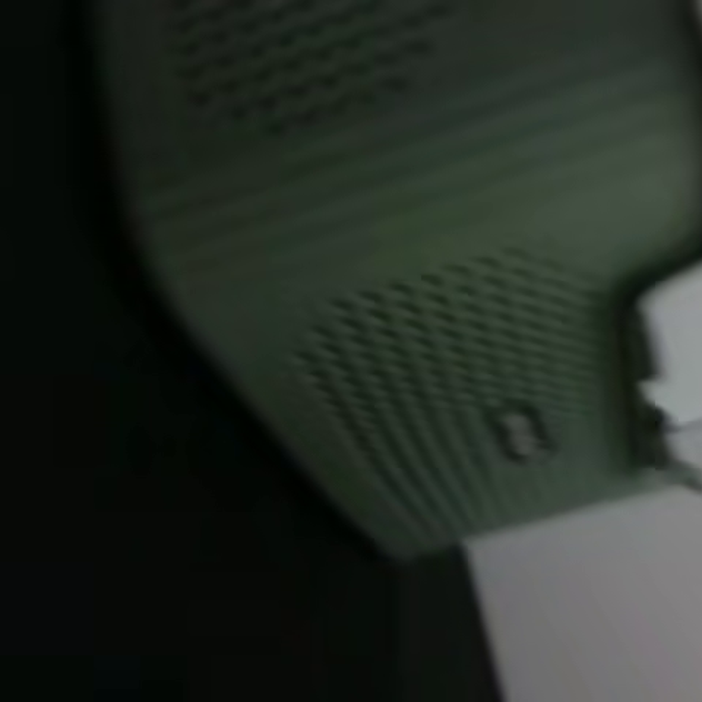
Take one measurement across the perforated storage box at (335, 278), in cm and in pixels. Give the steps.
Real span ≈ 17.4 cm
Endpoints: (146, 278), (666, 278)
Apparent span = 666 - 146 = 520 px
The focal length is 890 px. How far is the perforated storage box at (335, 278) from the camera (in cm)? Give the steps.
Distance = focal length × real span / apparent span = 890 × 17.4 / 520 = 29.8 cm
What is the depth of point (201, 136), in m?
0.280
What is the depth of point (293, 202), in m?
0.277
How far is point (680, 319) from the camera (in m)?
0.845
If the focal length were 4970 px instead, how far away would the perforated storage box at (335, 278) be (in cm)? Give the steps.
Distance = focal length × real span / apparent span = 4970 × 17.4 / 520 = 166.3 cm
